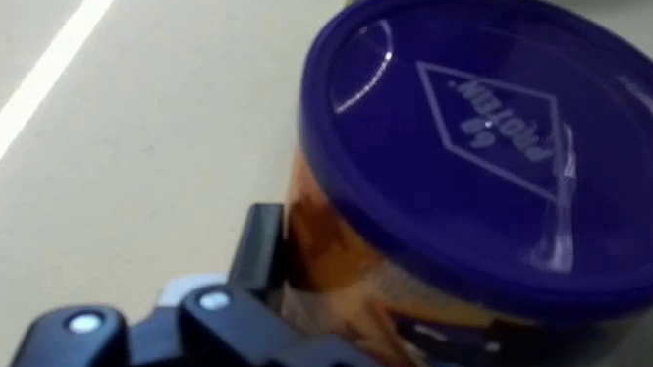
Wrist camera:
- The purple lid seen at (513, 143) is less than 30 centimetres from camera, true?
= Yep.
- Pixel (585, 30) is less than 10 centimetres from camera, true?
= Nope.
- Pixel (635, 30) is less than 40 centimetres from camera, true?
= Yep.
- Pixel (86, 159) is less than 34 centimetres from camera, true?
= Yep.
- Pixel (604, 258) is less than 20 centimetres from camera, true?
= Yep.
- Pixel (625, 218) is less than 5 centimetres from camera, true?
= Nope.
